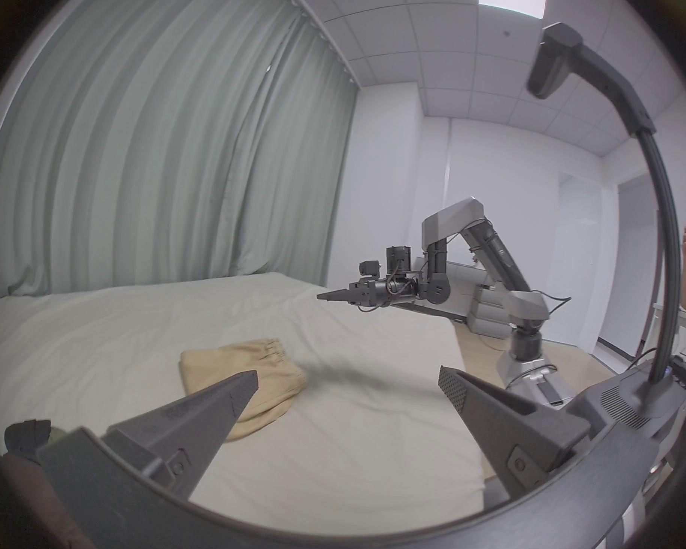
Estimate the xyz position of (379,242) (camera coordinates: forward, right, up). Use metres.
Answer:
(2.146, 0.406, 0.355)

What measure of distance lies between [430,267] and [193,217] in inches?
49.66

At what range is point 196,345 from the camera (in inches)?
17.95

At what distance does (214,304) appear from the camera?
757 mm

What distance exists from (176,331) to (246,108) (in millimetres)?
1390

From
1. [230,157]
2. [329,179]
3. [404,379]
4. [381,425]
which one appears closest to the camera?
[381,425]

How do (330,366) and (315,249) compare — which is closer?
(330,366)

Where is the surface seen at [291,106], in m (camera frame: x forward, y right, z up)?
(1.277, -0.430, 1.390)

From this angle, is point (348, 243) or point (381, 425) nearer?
point (381, 425)

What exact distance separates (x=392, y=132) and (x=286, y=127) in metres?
1.32

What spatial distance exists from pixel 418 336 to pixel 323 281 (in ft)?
5.44

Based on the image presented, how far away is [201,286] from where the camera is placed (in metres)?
0.95

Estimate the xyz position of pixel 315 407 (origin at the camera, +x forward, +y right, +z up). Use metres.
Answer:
(0.360, -0.059, -0.281)

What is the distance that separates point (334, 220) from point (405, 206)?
85.1 centimetres

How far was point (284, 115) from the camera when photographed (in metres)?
1.25

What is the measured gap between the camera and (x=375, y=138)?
6.634 feet

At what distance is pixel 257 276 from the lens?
142.2 centimetres

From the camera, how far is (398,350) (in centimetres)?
66.0

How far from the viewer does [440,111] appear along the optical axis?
2194mm

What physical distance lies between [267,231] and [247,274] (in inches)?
14.72

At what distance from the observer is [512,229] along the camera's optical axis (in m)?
2.10

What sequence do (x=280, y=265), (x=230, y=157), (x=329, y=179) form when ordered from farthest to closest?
(x=329, y=179)
(x=280, y=265)
(x=230, y=157)

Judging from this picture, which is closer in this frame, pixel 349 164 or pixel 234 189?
pixel 234 189
